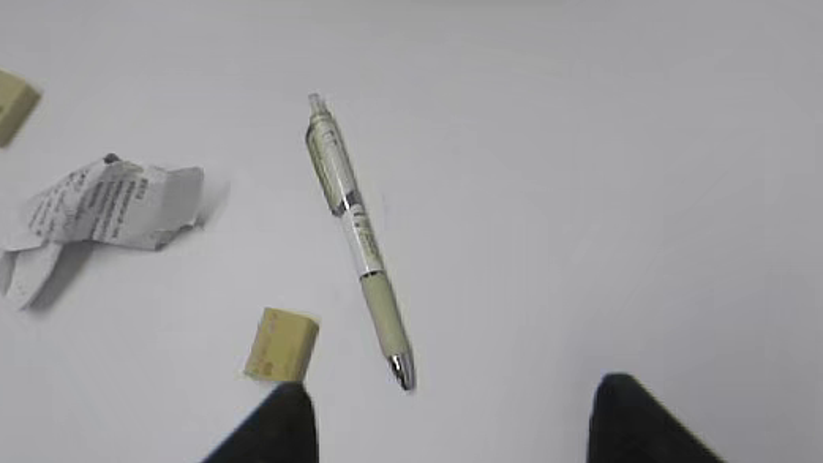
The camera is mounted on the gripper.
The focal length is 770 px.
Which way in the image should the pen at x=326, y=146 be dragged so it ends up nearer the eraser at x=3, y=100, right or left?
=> left
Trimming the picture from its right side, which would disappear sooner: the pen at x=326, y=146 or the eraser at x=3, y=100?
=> the pen
